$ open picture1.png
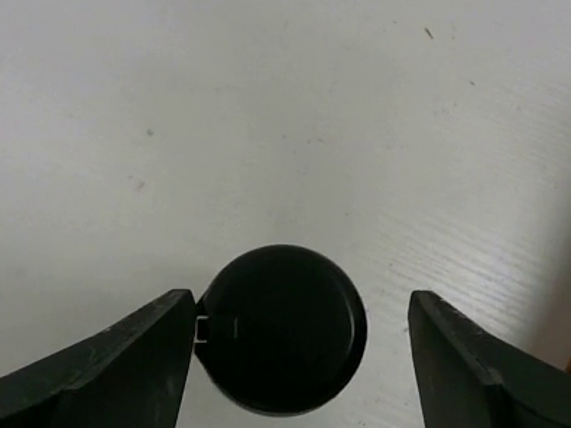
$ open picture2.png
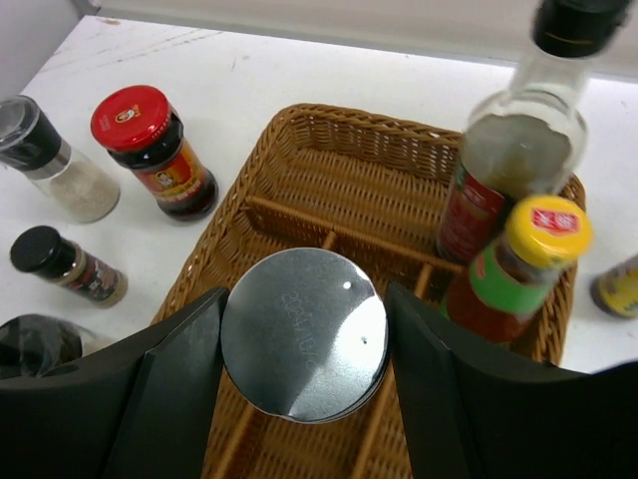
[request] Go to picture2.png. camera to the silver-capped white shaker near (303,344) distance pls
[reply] Estimated at 0.123 m.
